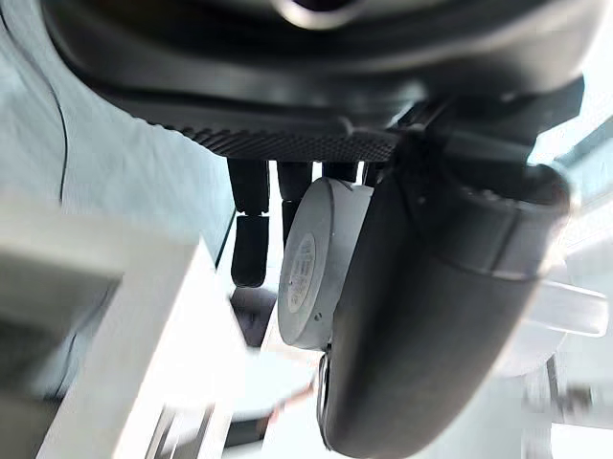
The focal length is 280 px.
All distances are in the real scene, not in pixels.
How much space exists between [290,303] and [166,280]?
0.23 meters

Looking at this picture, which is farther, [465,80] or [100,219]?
[100,219]

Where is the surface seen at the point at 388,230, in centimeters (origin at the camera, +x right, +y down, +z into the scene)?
(1.3, -0.2, 5.3)

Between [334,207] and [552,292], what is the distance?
89 mm

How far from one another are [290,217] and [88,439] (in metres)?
0.26

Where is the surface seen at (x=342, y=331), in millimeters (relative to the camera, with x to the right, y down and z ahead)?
(5, 22, 71)

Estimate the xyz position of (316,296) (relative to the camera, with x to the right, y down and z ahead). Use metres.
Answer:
(-0.001, 0.018, 0.094)

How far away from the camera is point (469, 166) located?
0.04 m

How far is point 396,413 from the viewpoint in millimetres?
64

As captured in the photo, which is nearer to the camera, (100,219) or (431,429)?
(431,429)

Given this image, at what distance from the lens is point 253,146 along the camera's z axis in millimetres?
88

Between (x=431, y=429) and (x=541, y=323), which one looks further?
(x=541, y=323)

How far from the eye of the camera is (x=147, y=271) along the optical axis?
0.30 meters

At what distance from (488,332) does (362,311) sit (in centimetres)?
2.3

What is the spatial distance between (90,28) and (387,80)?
0.04 m

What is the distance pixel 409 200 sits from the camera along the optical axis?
0.157 ft

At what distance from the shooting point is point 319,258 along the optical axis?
0.317 ft

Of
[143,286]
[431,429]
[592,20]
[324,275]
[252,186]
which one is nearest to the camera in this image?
[592,20]

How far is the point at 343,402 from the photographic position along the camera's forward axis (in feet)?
0.23

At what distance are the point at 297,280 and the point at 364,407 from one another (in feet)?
0.19

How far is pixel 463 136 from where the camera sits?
46mm

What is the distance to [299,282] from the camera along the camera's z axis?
0.11m

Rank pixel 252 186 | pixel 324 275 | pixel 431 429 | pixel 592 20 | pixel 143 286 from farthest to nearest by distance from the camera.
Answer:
pixel 143 286 → pixel 252 186 → pixel 324 275 → pixel 431 429 → pixel 592 20
